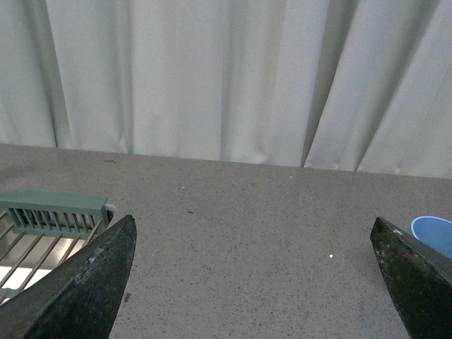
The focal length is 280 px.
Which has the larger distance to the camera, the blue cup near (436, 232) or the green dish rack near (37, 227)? the green dish rack
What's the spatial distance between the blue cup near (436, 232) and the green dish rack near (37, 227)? approximately 62.1 cm
